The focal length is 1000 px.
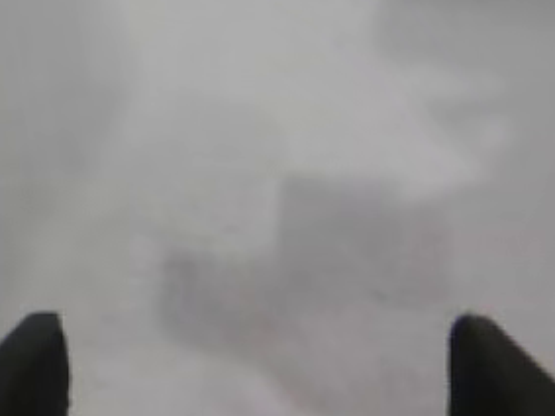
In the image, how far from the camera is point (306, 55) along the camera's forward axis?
22.2cm

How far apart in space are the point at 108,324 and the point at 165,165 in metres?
0.040

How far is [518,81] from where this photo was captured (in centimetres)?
20.9

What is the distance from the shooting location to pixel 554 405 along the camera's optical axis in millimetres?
101

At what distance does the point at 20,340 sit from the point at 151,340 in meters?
0.126

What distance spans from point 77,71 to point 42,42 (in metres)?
0.012

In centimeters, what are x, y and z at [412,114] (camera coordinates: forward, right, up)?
(21.6, 2.9, 2.0)

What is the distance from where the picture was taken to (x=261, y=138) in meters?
0.226

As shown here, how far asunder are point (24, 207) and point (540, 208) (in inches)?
4.78

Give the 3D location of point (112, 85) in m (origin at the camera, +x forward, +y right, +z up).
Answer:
(0.237, -0.039, 0.029)

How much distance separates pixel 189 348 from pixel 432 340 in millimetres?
56

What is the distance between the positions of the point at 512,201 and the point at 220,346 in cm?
7.4

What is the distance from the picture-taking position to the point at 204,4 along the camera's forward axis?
229mm

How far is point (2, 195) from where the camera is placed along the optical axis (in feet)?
0.811

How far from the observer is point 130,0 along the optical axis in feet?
0.769

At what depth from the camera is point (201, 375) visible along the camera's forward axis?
0.770 ft

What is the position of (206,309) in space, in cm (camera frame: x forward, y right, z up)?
(23.3, -1.6, -2.3)

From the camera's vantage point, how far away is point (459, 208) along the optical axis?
0.703 ft
